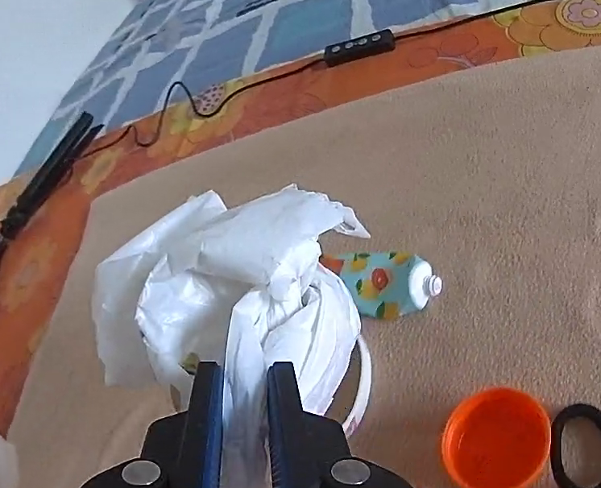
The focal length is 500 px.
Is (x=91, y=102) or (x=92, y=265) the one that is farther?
(x=91, y=102)

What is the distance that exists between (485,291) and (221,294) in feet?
0.499

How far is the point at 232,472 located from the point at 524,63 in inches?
12.01

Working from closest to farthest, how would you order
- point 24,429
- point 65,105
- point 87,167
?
point 24,429
point 87,167
point 65,105

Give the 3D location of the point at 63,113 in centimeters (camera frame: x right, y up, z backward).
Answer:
(-46.8, 26.5, -88.4)

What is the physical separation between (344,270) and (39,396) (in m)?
0.273

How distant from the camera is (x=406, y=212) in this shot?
11.21 inches

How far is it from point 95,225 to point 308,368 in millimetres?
385

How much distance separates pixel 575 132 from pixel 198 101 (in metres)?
0.391

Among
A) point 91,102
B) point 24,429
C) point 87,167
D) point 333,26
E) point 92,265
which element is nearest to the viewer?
point 24,429

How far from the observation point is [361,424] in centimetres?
22.6

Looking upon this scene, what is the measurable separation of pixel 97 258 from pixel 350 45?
0.298 metres

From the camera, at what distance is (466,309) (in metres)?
0.234

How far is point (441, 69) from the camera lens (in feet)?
1.192

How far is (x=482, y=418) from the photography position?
0.186 meters

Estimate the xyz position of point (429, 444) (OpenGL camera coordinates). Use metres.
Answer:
(0.060, -0.089, -0.205)

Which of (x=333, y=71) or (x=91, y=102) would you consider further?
(x=91, y=102)

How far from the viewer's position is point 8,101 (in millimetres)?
852

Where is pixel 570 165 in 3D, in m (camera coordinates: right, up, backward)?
(0.153, 0.044, -0.246)

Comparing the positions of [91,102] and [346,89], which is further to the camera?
[91,102]

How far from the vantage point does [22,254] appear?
1.775 feet

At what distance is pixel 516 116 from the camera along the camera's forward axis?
11.05 inches

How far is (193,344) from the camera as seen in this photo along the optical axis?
0.132 metres
